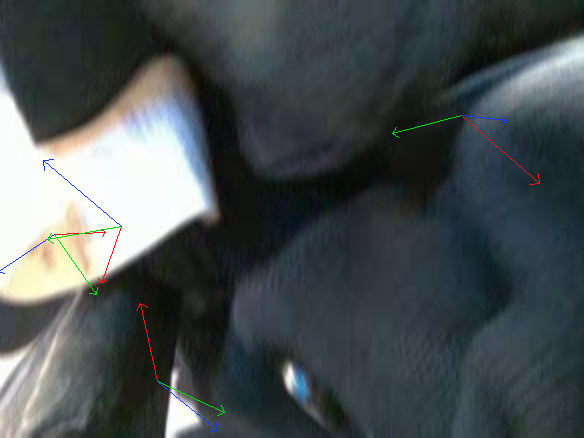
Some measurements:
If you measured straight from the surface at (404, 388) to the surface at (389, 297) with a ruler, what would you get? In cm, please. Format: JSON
{"answer_cm": 1.0}
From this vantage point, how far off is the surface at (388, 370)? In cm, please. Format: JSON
{"answer_cm": 6.5}
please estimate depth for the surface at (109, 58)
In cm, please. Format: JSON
{"answer_cm": 6.0}
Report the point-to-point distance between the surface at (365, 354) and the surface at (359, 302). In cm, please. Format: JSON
{"answer_cm": 0.6}
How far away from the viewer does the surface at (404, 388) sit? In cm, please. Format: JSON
{"answer_cm": 6.4}
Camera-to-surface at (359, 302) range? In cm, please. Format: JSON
{"answer_cm": 6.7}
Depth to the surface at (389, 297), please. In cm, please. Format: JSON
{"answer_cm": 6.4}
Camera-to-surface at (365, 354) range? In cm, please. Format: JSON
{"answer_cm": 6.7}
